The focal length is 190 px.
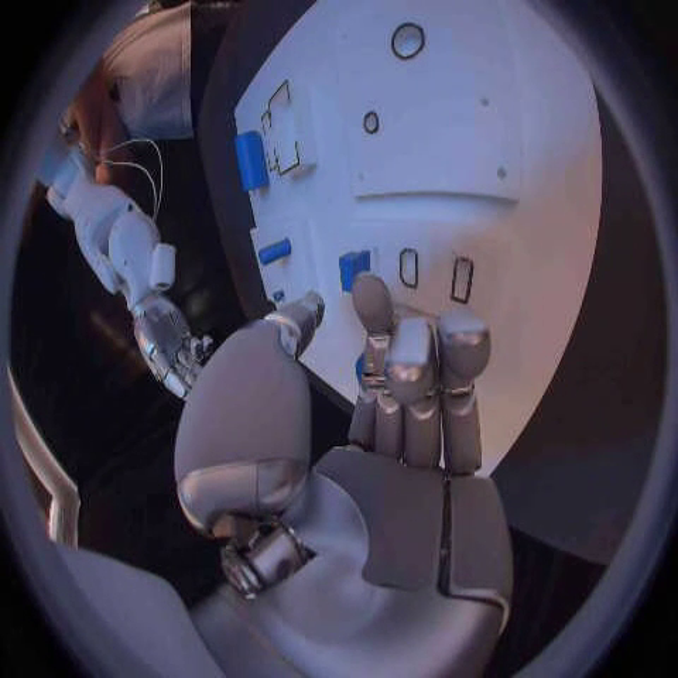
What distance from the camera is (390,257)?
0.136 m

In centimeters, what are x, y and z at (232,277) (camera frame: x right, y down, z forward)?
(-33.8, -15.5, 54.0)

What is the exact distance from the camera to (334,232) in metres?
0.168

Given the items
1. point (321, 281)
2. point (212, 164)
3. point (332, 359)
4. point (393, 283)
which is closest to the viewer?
point (393, 283)

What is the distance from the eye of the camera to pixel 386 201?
0.121 meters

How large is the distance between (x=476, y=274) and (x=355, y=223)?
0.316 ft

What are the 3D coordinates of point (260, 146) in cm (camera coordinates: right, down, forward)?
(-9.9, -19.1, 18.2)

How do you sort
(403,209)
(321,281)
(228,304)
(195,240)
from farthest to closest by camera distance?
(228,304), (195,240), (321,281), (403,209)

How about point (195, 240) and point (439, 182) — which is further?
point (195, 240)

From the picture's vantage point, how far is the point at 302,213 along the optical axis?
0.615 feet

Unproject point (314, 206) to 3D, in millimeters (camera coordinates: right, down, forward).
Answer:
(-26, -103, 172)

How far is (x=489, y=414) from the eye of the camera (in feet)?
0.407

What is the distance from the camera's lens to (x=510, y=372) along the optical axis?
0.101 metres

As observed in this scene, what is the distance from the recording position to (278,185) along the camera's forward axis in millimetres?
197

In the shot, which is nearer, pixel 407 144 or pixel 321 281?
pixel 407 144

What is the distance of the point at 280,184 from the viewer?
0.194 metres

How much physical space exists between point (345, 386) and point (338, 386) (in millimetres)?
18

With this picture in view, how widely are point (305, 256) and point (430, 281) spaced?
13.5 centimetres

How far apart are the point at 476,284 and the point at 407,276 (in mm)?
49

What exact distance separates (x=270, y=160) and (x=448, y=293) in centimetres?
21.5

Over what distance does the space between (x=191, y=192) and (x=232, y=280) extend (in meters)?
0.259

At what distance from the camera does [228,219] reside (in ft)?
1.256
